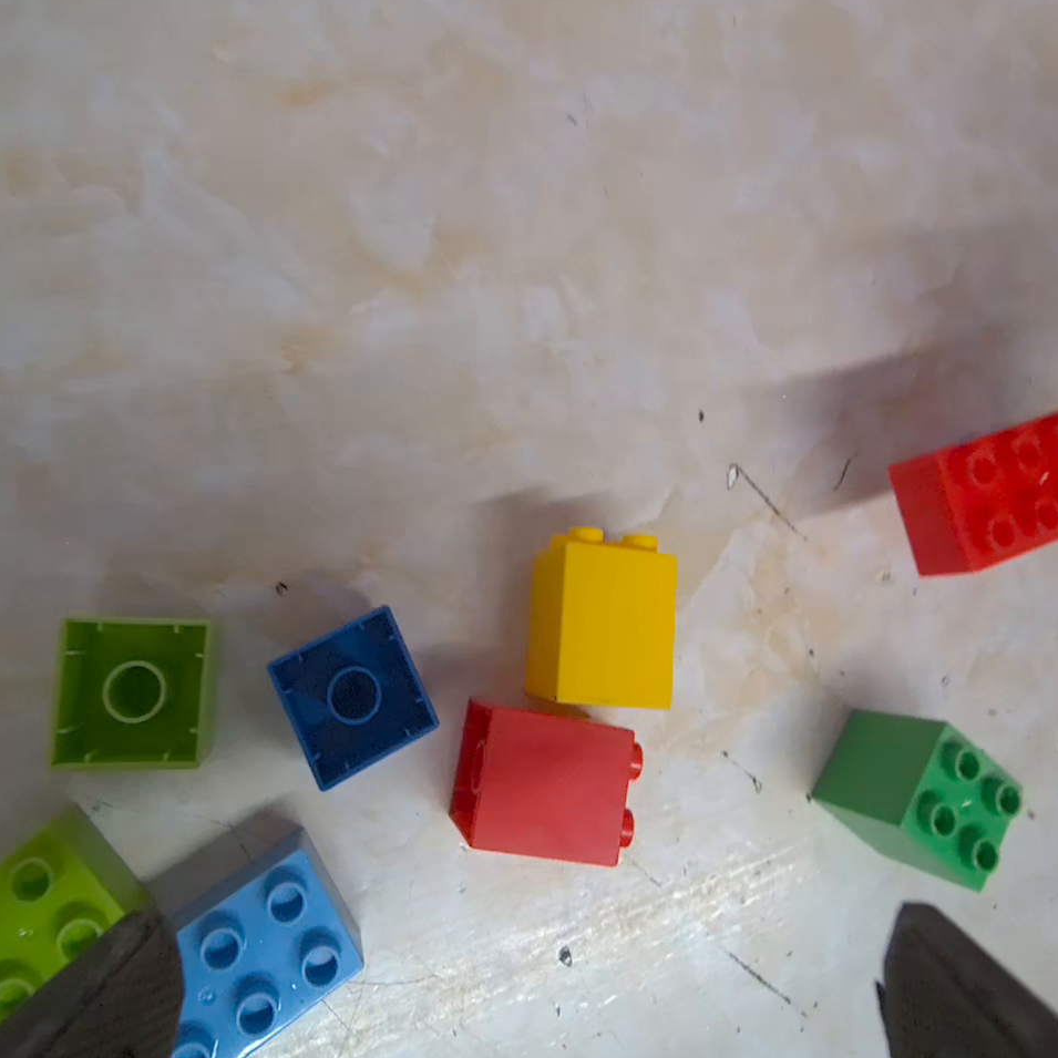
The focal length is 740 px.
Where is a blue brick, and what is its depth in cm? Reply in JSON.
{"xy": [360, 712], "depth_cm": 18.5}
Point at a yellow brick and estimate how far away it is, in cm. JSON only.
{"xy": [604, 587], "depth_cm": 19.3}
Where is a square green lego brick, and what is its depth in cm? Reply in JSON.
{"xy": [131, 704], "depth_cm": 17.1}
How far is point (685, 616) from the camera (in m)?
0.23
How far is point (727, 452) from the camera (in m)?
0.24
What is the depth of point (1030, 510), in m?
0.20
